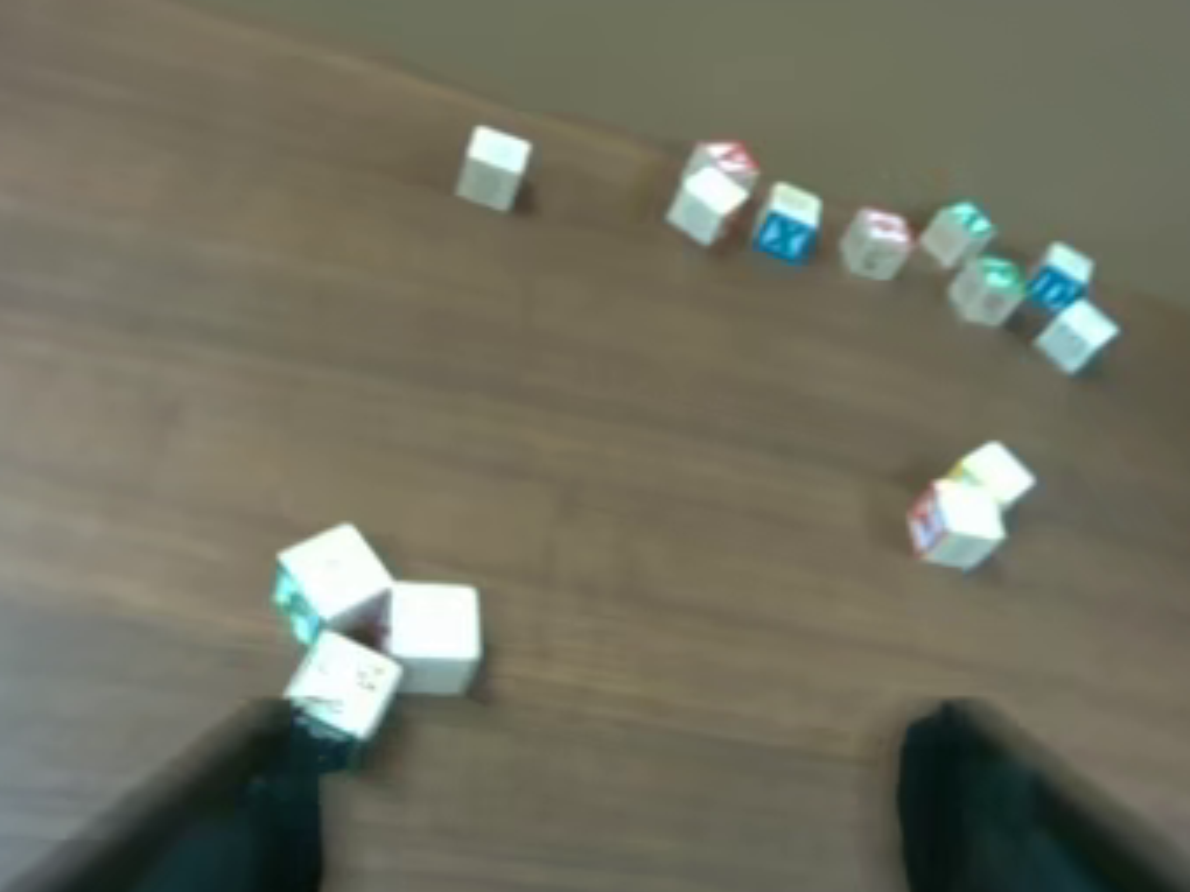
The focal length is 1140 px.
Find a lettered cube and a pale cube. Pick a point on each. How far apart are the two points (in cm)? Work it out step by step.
Lettered cube: at (785, 232), depth ≈ 66.2 cm
Pale cube: at (957, 529), depth ≈ 53.1 cm
Difference across the image ≈ 16.5 cm
Depth difference = 66.2 − 53.1 = 13.1 cm
Straight-line distance = √(difference across the image² + depth difference²) = √(16.5² + 13.1²) = 21.1 cm
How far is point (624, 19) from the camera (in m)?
0.651
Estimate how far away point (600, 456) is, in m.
0.523
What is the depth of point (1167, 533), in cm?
62.7
